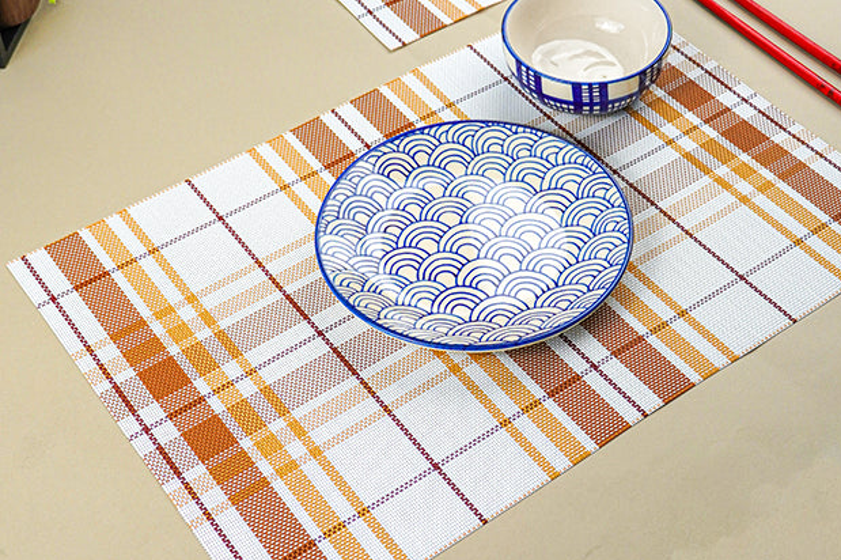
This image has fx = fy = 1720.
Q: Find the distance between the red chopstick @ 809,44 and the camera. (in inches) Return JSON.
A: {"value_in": 43}
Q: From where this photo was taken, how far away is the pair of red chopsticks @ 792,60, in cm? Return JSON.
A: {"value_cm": 109}
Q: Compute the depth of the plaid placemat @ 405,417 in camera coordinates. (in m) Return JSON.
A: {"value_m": 0.90}
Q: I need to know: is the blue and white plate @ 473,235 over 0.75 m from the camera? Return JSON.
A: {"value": true}
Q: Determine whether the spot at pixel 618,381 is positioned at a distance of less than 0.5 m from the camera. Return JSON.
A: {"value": false}
